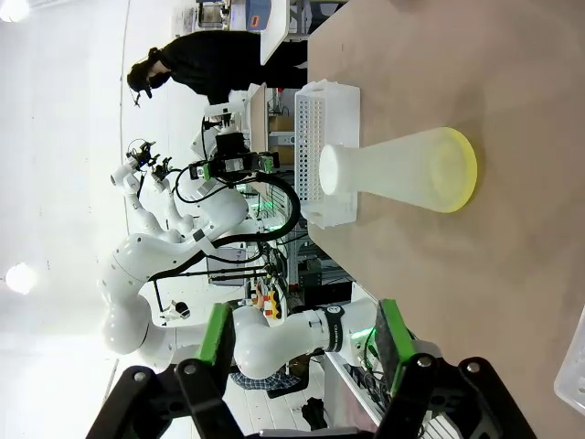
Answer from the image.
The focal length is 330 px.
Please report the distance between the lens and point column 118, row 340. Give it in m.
0.667 meters.

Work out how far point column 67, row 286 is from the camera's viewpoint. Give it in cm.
403.7 centimeters.

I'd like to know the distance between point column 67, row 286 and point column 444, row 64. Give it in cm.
522.9 centimeters.

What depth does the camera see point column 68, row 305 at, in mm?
4085 millimeters.

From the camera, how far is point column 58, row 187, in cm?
376.4 centimeters.

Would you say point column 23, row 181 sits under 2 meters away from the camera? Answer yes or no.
No.

